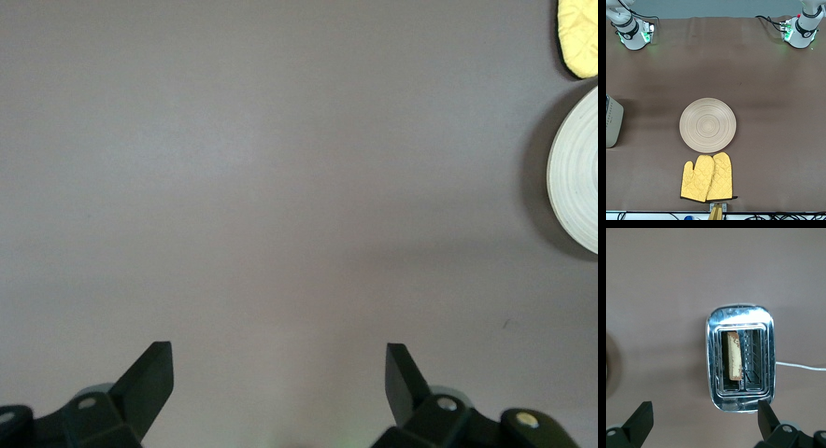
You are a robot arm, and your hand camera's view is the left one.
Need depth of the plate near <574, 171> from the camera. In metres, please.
0.565 m
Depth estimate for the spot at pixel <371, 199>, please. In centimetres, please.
60.7 cm
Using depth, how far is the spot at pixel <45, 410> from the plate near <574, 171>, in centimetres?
103.2 cm
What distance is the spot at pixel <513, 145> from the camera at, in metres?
0.586 m
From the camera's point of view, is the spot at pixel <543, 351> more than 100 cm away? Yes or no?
No
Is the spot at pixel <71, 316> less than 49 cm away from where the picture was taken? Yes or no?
No
